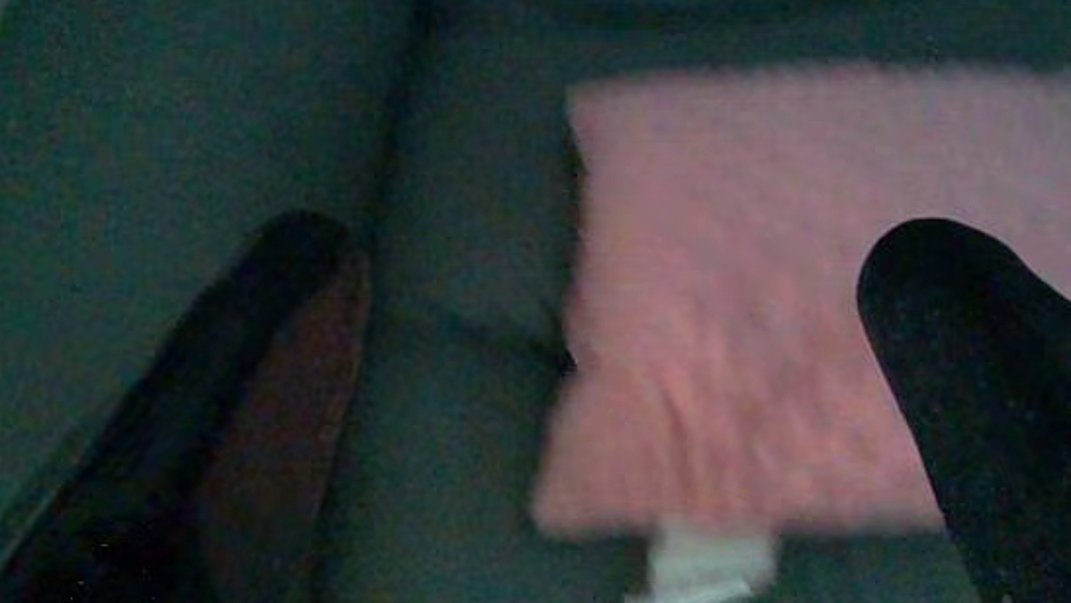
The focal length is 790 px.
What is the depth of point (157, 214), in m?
0.32
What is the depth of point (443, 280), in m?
0.42
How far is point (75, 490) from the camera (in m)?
0.06
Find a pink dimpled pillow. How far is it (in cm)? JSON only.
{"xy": [725, 402], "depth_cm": 30.5}
